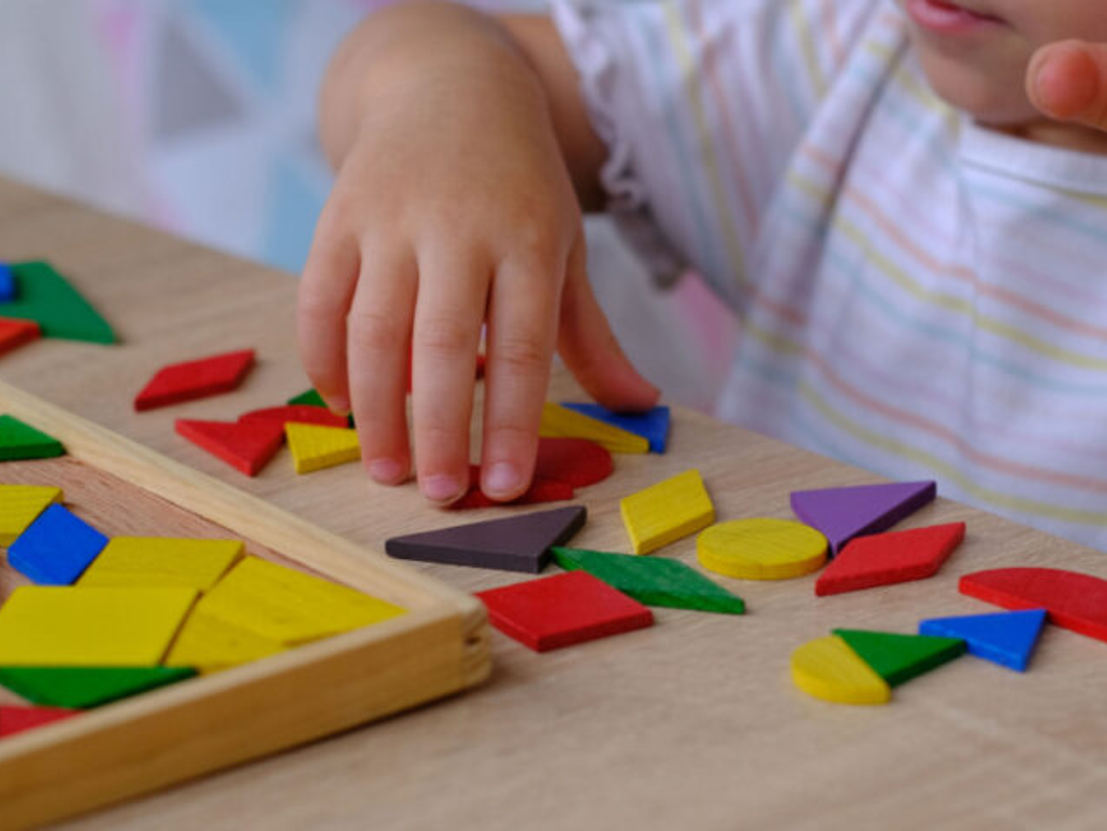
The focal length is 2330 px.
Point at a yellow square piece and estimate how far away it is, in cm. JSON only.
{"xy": [82, 627], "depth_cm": 45.5}
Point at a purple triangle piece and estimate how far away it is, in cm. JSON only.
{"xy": [493, 541], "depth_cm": 51.4}
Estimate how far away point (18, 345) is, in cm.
64.3
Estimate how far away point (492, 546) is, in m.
0.51
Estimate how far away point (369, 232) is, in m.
0.60
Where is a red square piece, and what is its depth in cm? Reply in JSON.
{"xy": [563, 610], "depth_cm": 48.1}
